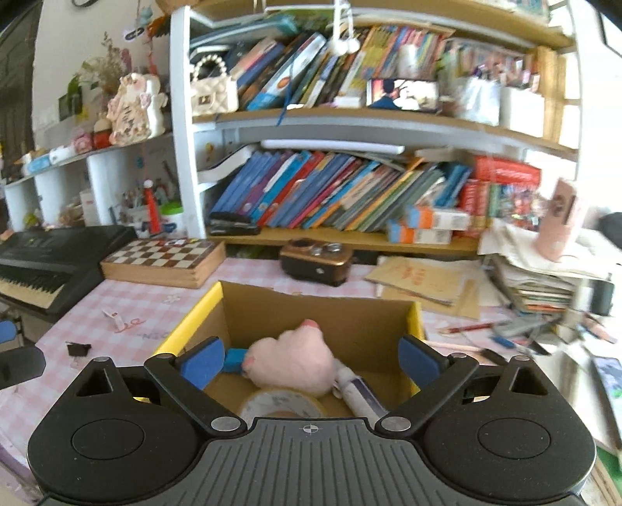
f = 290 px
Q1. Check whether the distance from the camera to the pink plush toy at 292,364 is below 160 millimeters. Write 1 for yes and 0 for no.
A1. 0

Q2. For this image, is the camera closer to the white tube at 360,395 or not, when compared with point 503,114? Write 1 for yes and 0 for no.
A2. 1

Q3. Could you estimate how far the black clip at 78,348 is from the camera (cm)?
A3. 35

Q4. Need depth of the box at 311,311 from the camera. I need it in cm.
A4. 33

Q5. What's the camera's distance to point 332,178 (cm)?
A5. 65

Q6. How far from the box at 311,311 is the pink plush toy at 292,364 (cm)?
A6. 7

